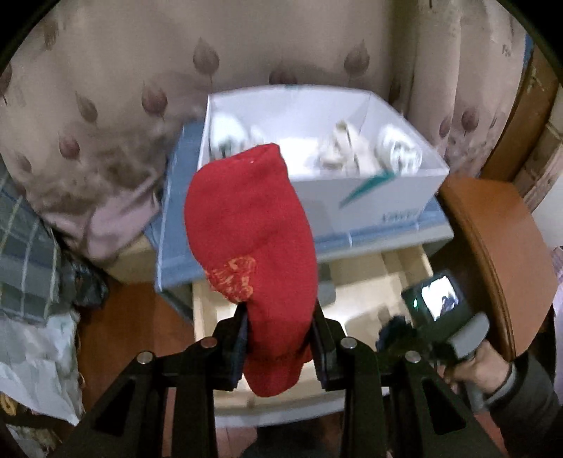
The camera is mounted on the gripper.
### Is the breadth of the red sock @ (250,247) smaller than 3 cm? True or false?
false

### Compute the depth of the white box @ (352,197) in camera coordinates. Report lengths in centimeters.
21.7

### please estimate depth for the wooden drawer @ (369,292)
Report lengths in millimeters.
393

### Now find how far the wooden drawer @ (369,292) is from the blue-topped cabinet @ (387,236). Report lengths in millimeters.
152

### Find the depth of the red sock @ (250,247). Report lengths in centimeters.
8.7

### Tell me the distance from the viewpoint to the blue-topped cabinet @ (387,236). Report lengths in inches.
11.4

